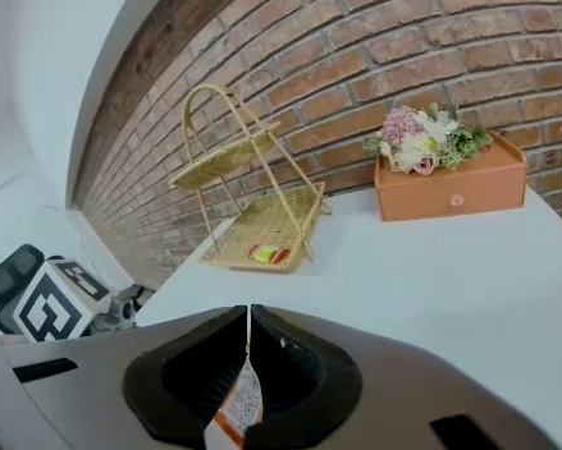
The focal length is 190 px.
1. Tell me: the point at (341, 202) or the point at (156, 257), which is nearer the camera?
The point at (341, 202)
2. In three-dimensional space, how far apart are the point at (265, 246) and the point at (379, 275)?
19.7 cm
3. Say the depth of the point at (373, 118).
36.0 cm
